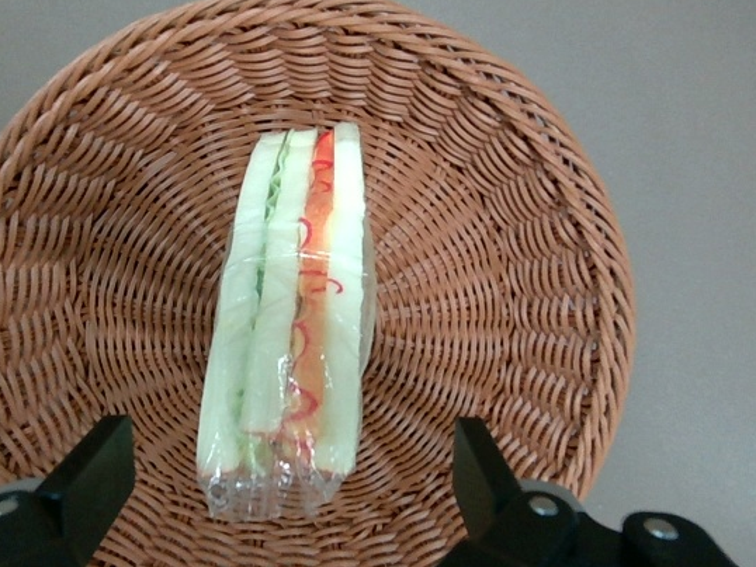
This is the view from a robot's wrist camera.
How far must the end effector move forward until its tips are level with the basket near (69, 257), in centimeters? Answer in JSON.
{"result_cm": 10.5}

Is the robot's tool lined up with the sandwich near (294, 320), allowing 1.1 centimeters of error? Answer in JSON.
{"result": false}

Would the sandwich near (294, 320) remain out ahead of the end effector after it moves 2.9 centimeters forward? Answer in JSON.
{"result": false}

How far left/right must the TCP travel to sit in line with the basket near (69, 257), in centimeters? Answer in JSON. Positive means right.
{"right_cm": -11.6}

